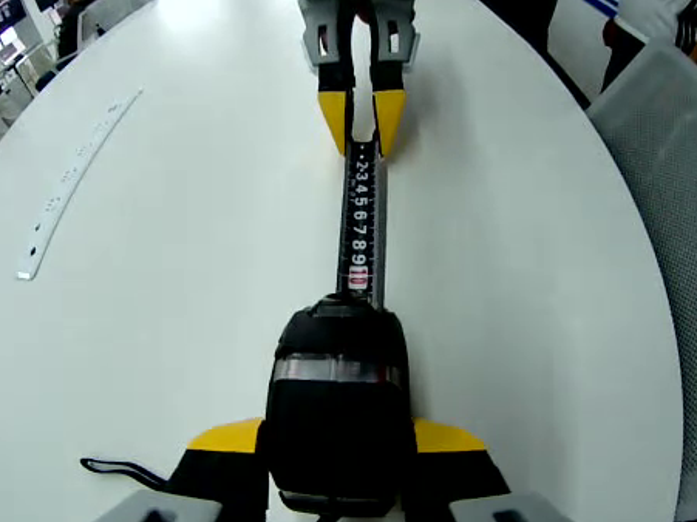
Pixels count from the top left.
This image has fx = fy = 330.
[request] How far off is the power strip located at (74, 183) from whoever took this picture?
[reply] Looks like 264 mm.
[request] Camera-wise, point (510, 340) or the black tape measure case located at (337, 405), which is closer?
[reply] The closer one is the black tape measure case located at (337, 405).
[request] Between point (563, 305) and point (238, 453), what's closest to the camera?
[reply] Point (238, 453) is the nearer one.
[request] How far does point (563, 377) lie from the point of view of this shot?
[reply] Roughly 155 mm.
